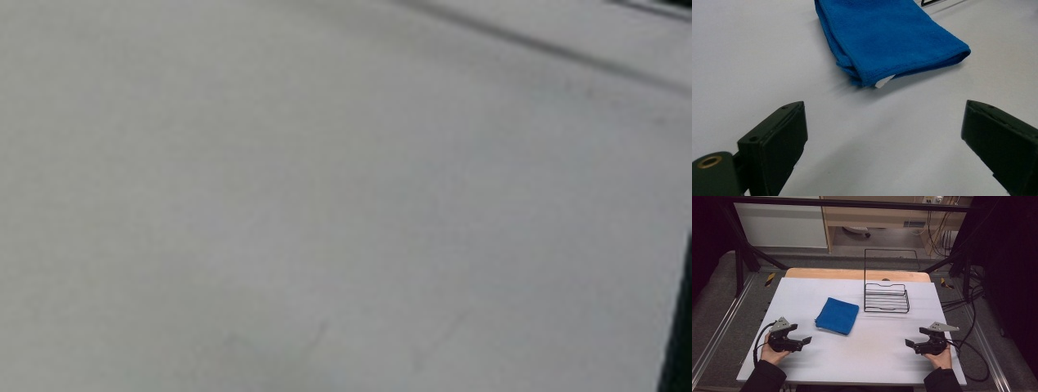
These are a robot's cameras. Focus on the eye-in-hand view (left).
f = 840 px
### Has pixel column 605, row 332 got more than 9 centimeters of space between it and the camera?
yes

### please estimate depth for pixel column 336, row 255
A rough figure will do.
17 centimeters

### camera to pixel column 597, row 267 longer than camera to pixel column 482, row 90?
no

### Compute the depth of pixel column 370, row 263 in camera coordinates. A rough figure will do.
17 centimeters

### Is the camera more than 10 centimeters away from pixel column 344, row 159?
yes

